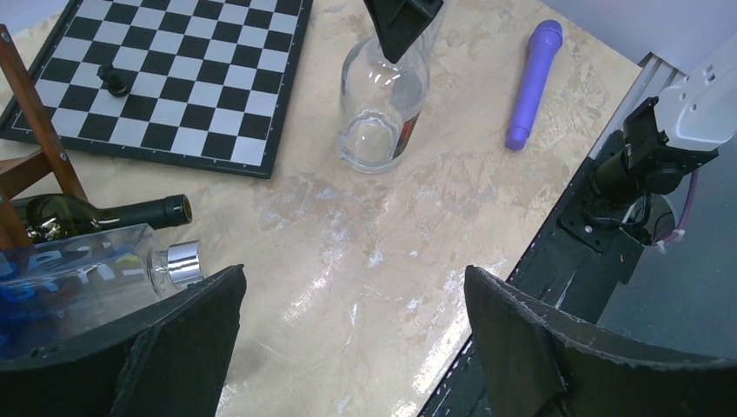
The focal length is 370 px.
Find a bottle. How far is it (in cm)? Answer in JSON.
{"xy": [382, 86], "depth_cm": 35.9}
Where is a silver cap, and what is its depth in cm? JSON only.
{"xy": [182, 258], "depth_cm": 26.7}
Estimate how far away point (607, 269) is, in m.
0.471
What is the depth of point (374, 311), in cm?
42.5
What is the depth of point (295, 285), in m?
0.424
